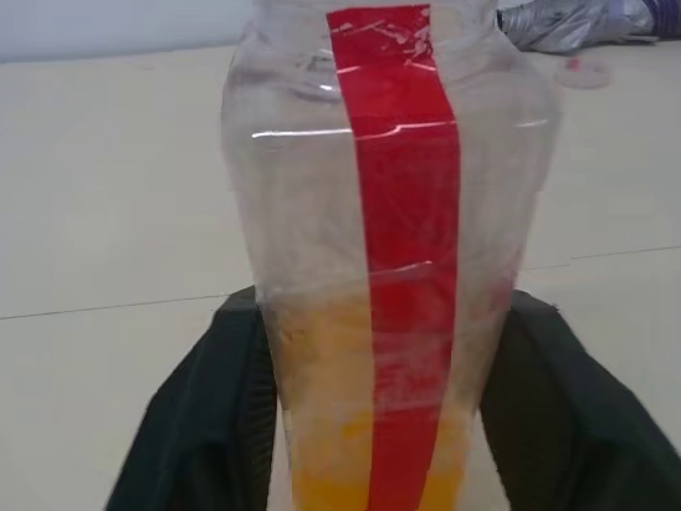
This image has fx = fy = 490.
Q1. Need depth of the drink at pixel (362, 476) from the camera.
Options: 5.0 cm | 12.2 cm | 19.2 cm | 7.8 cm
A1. 7.8 cm

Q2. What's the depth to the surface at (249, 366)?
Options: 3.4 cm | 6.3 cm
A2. 6.3 cm

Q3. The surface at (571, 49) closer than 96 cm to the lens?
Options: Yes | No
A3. Yes

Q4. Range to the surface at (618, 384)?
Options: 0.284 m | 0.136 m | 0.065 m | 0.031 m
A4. 0.065 m

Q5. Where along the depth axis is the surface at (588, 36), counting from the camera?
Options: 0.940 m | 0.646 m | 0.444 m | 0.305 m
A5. 0.444 m

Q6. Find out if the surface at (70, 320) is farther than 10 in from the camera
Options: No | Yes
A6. No

